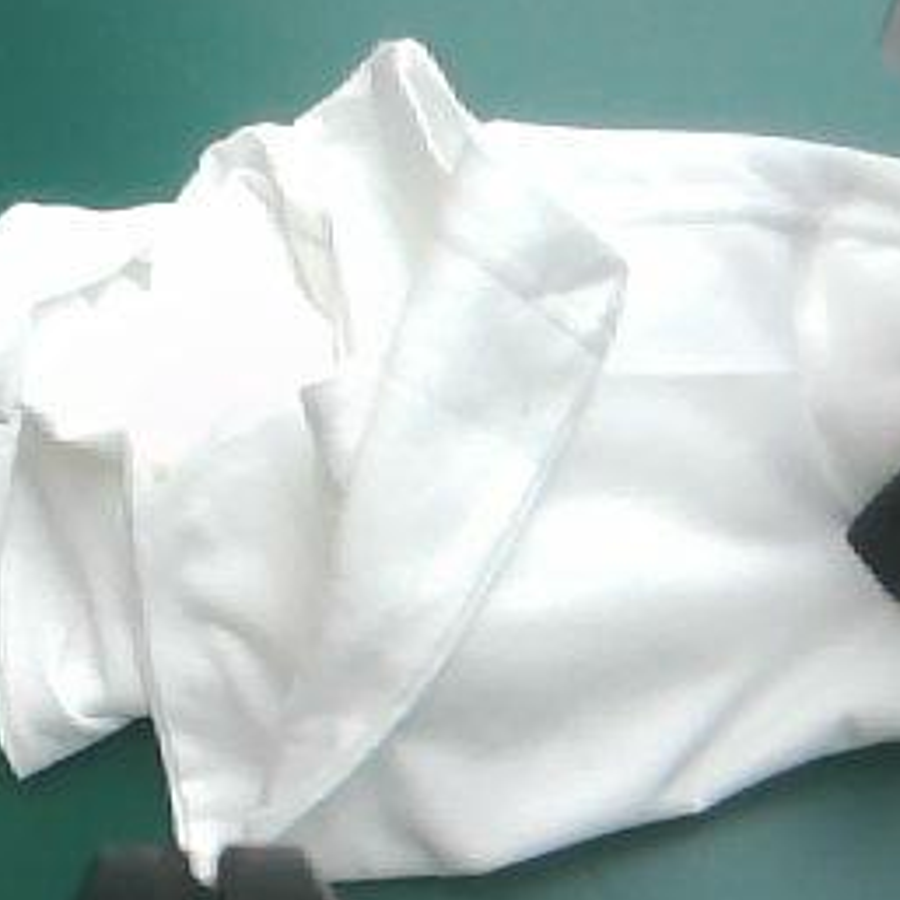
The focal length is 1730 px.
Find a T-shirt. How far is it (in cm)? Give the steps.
Location: (488, 600)
Edges: (391, 43), (565, 844)
Size in pixels = √((565 − 391)² + (844 − 43)²) = 820 px
Real size ≈ 21.0 cm
Distance from the camera = focal length × real size / size in pixels = 1730 × 21.0 / 820 = 44.3 cm
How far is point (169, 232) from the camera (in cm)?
48.2
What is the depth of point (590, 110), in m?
0.496
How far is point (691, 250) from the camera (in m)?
0.463
